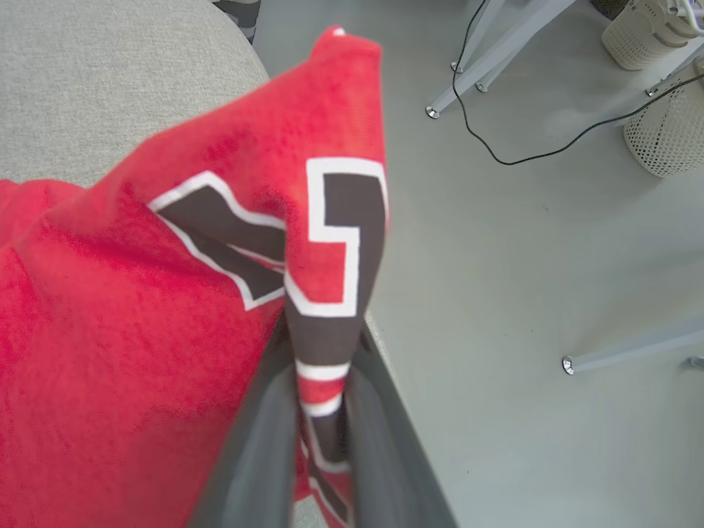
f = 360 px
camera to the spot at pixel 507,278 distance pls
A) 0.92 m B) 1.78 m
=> A
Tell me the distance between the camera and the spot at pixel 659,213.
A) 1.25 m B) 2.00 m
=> A
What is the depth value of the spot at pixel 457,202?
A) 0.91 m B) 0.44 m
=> A
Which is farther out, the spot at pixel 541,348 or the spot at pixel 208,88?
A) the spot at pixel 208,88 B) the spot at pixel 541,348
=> B
